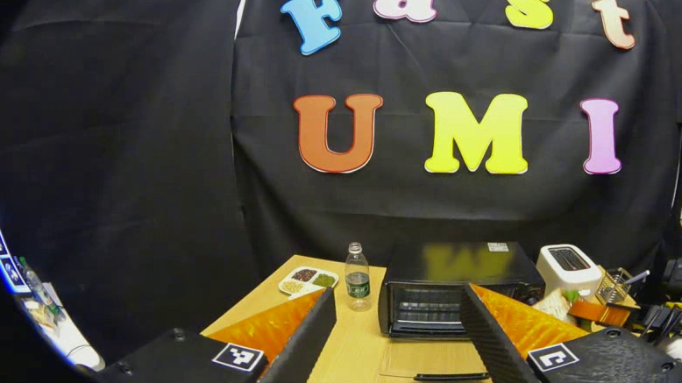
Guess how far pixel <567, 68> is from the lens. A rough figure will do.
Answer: 60 cm.
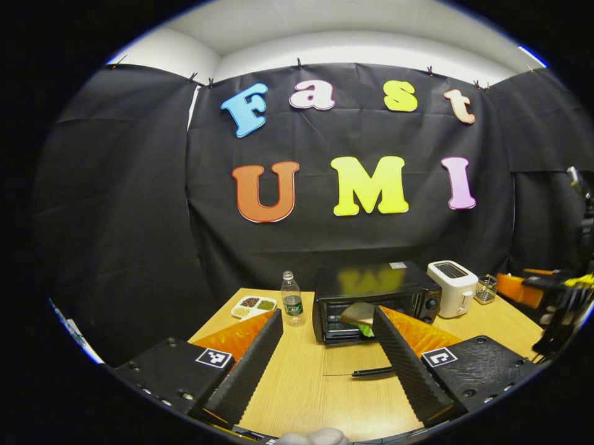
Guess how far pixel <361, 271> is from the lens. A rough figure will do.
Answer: 55 cm.
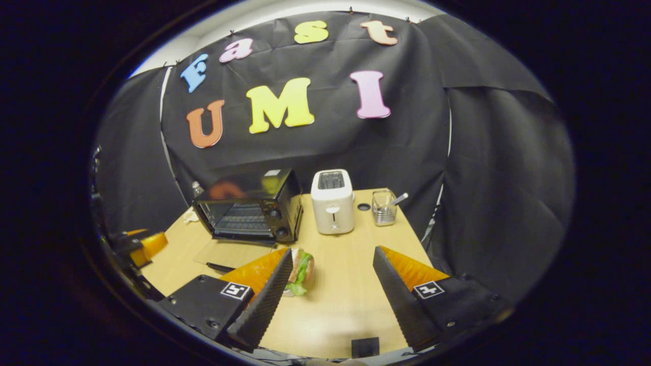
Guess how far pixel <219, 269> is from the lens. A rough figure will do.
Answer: 32 cm.
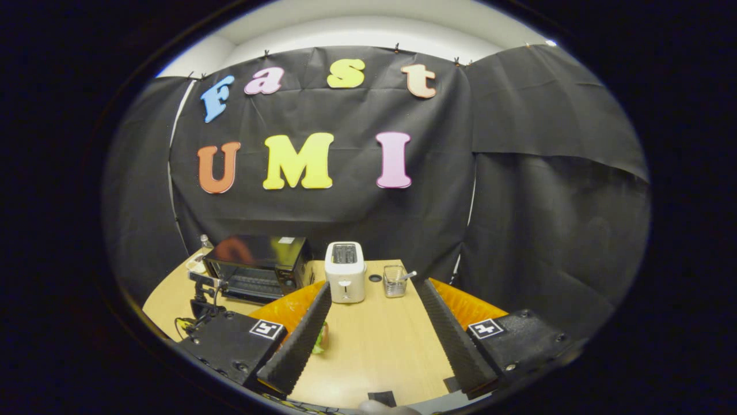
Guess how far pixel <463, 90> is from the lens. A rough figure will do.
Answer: 80 cm.
